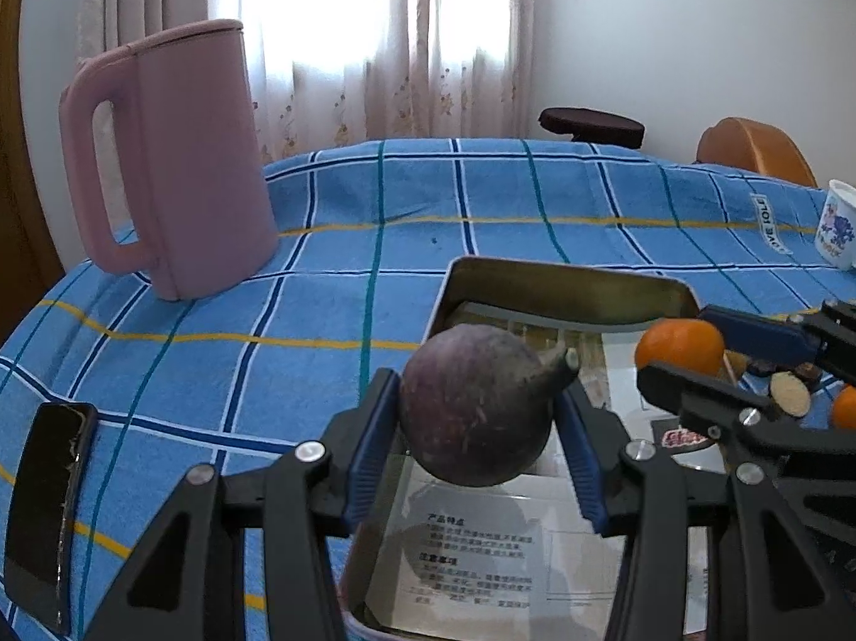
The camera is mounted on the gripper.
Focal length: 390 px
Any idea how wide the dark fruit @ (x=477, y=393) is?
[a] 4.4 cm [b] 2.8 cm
[a] 4.4 cm
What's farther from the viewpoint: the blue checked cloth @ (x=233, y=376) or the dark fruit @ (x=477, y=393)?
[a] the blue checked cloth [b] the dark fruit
[a] the blue checked cloth
